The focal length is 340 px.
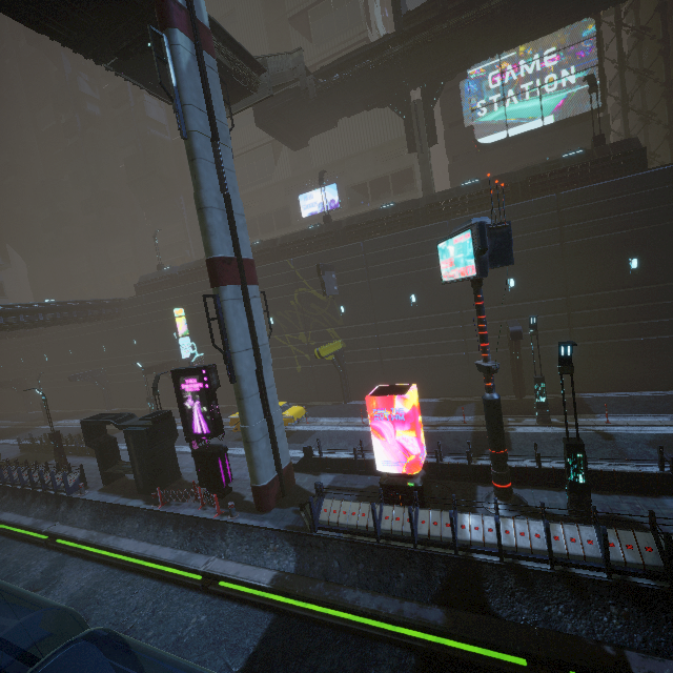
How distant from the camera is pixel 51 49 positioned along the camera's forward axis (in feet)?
168

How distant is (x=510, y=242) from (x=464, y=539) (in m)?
8.80

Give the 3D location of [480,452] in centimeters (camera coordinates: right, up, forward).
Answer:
(658, -533, 1542)

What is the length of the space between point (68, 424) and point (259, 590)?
35.2 metres

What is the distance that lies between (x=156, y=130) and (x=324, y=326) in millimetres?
42308

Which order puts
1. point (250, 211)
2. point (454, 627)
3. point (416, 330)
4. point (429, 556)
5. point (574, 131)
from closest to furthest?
point (454, 627)
point (429, 556)
point (416, 330)
point (574, 131)
point (250, 211)

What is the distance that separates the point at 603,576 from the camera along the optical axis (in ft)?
27.4

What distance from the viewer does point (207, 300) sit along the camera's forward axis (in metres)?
31.3

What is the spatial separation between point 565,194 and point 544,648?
20.8 meters

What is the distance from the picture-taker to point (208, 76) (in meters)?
13.0

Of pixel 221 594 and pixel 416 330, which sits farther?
pixel 416 330

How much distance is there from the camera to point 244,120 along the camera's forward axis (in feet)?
144

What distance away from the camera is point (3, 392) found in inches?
1950

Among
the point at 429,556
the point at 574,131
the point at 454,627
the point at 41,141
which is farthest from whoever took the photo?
the point at 41,141

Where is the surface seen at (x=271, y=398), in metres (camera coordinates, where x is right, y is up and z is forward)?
(-2.77, -2.63, 14.40)

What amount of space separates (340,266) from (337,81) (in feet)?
43.2

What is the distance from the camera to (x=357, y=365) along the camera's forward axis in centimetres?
2603

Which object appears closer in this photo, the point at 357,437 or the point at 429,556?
the point at 429,556

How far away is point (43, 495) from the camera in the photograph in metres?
19.1

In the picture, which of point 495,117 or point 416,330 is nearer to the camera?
point 416,330

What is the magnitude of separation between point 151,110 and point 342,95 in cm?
3528

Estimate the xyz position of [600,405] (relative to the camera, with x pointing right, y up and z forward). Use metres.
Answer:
(14.37, -3.74, 18.28)

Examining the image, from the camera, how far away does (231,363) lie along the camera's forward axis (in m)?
12.8
